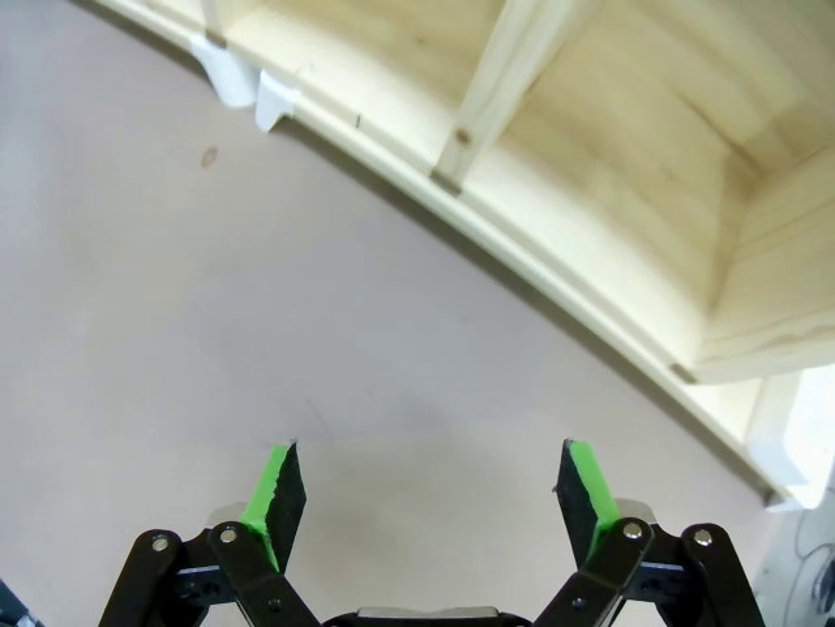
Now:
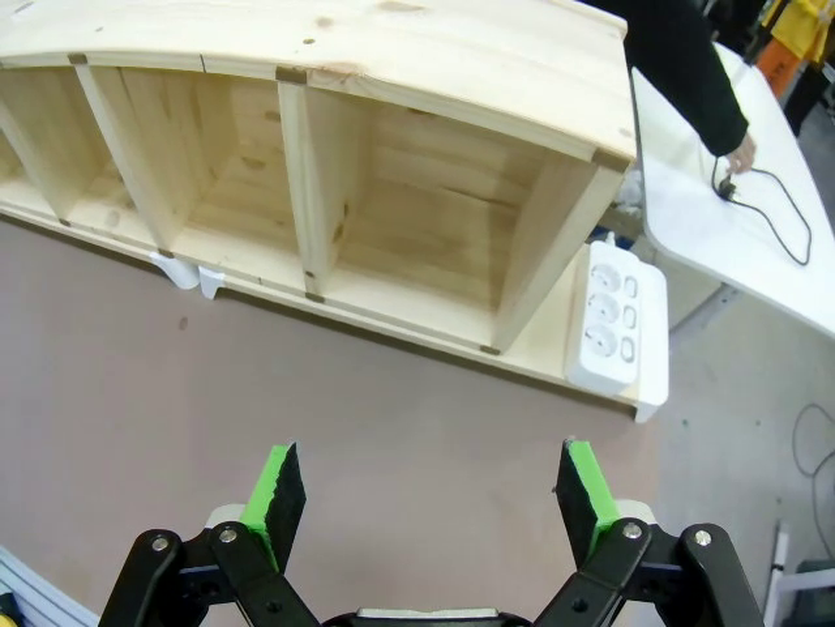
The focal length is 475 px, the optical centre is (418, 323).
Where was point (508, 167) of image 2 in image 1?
[787, 116]
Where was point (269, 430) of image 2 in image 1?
[294, 374]
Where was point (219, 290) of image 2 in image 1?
[282, 119]
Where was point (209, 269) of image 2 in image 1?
[277, 80]
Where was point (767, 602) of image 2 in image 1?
out of view
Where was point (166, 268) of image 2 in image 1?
[210, 65]
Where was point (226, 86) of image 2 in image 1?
out of view
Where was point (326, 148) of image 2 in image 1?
out of view
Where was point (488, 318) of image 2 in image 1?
[698, 318]
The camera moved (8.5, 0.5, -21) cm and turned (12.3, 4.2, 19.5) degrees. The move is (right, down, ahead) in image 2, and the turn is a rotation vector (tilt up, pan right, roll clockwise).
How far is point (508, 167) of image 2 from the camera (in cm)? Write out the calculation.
In image 1: (787, 116)
Lens distortion: too large to triangulate
Depth ≈ 49.7 cm
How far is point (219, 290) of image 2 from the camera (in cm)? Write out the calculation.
In image 1: (282, 119)
Lens distortion: too large to triangulate
Depth ≈ 54.0 cm
